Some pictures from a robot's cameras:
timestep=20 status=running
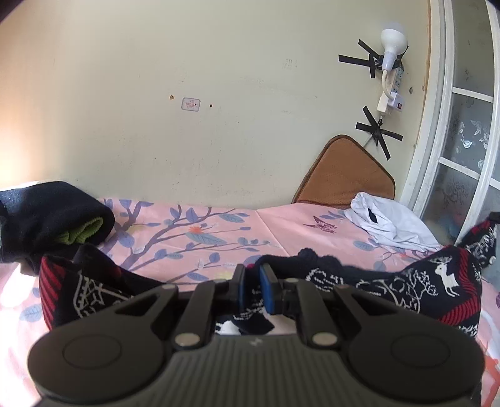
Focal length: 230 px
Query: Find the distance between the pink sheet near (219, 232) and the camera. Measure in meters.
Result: 0.401
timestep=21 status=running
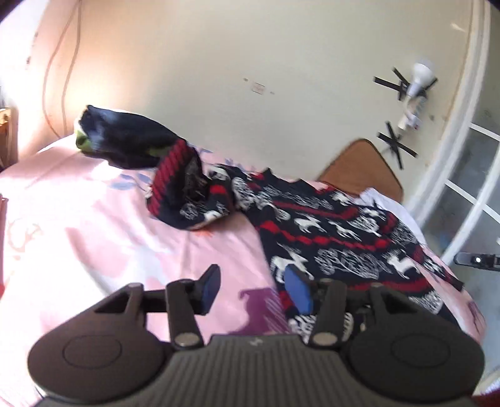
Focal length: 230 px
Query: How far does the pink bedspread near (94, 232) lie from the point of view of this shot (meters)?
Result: 0.206
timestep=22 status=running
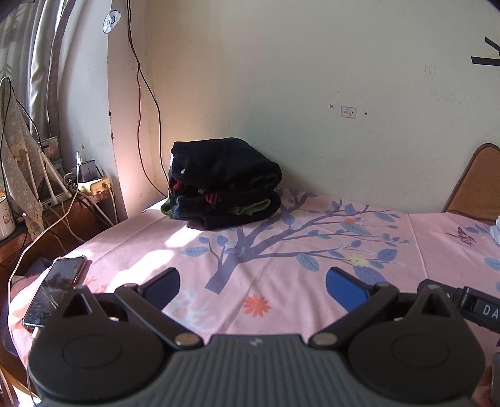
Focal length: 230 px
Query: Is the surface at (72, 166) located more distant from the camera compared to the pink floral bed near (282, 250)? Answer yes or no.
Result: Yes.
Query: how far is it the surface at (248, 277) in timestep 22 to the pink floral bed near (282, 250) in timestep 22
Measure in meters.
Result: 0.077
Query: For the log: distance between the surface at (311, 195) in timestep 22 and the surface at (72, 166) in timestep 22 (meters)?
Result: 0.837
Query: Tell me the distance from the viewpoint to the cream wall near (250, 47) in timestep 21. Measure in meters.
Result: 0.470
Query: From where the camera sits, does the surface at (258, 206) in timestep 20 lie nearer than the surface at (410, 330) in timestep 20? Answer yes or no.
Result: No.
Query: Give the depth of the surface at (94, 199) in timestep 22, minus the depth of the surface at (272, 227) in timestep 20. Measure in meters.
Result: 0.079
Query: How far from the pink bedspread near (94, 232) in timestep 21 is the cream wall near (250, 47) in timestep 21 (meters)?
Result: 0.532
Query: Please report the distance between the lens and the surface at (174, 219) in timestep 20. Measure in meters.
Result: 0.411
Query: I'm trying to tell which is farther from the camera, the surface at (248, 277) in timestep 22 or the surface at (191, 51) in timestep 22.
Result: surface at (191, 51) in timestep 22
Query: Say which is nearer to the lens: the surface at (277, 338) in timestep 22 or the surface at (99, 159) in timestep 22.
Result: surface at (277, 338) in timestep 22
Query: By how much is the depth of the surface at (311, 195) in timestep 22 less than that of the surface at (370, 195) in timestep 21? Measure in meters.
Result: 0.107
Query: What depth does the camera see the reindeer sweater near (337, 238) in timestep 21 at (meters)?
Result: 0.404
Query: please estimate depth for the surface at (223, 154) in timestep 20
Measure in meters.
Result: 0.456
